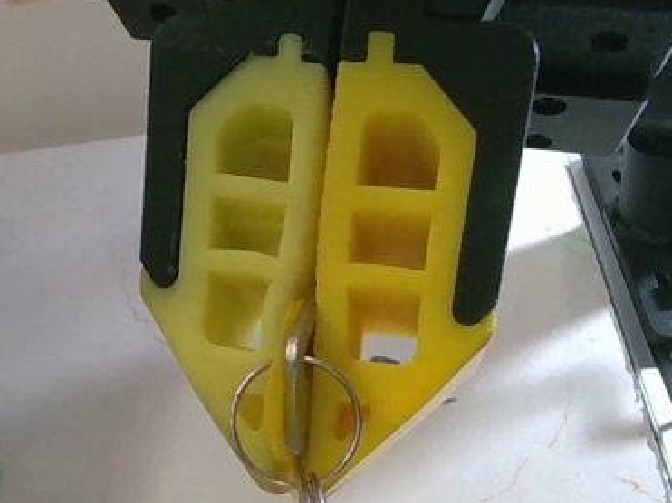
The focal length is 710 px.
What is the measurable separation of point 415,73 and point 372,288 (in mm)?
29

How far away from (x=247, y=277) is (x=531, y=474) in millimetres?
255

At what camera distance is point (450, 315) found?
0.318ft

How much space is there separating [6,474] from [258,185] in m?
0.335

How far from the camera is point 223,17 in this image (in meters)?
0.103

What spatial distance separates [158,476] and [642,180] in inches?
11.89

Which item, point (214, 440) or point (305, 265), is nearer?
point (305, 265)

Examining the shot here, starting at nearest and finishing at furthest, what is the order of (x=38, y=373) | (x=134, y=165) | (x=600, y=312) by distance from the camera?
(x=600, y=312) < (x=38, y=373) < (x=134, y=165)

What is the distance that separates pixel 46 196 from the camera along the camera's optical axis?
614 millimetres

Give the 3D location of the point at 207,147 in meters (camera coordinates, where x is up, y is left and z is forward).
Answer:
(0.014, 0.018, 0.102)

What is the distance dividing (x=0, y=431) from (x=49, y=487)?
0.062 metres

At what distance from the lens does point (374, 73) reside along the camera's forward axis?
97 mm

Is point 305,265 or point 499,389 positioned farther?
point 499,389

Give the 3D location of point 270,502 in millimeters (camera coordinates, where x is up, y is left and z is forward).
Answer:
(-118, 31, 325)

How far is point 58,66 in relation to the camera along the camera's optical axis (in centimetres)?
73.7

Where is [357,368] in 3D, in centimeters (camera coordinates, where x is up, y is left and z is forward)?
(-1.6, -0.3, 9.9)

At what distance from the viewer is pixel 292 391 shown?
0.316 feet

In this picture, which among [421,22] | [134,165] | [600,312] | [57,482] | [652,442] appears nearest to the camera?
[421,22]

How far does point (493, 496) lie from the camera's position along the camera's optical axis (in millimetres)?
308

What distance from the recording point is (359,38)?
0.097 metres

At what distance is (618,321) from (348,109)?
331 millimetres

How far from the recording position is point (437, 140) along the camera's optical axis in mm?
96

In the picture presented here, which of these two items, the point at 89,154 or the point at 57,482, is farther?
the point at 89,154
